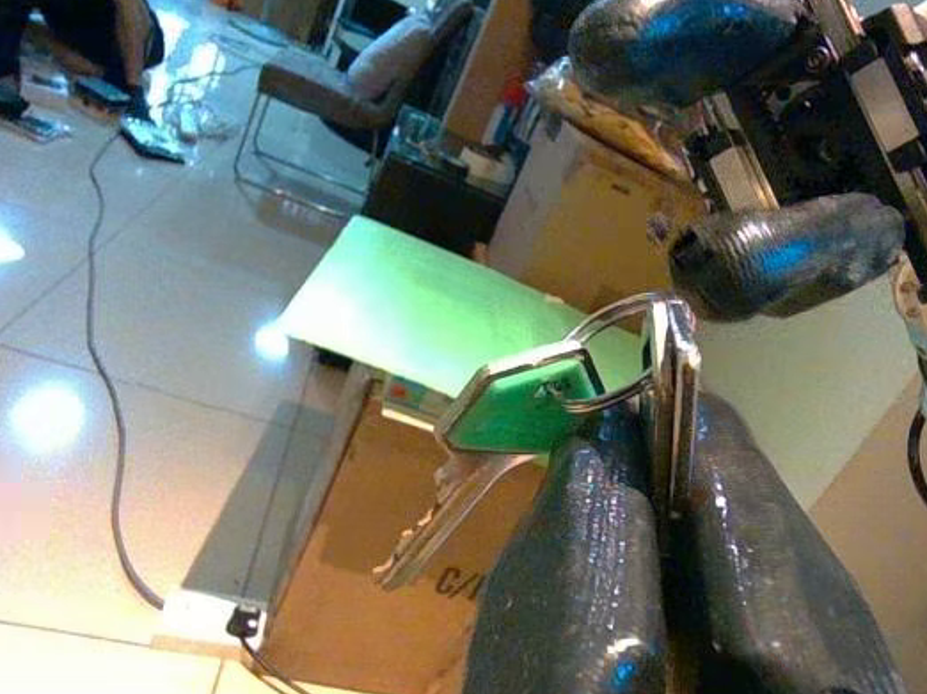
1. Quick check: the green tag wider than 3 cm?
A) Yes
B) No
B
2. Tell me how far it is between the green board at 416,313 and the green tag at 508,412.
A) 126 cm
B) 52 cm
C) 81 cm
C
3. Of the green tag and the green board at 416,313, which is a longer way from the camera?
A) the green tag
B) the green board
B
